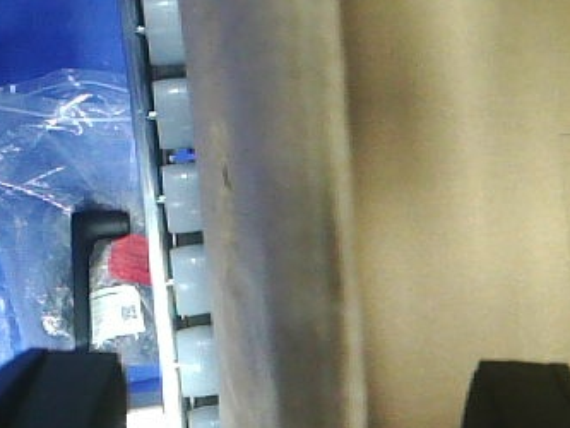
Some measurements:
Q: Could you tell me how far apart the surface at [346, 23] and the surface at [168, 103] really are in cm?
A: about 8.3 cm
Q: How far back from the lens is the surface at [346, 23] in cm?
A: about 30.9 cm
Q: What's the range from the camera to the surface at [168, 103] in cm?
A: about 34.6 cm
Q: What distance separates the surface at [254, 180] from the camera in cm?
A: about 8.7 cm
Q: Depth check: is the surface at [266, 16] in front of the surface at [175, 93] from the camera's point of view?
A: yes
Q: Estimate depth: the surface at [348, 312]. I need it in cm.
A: about 7.8 cm
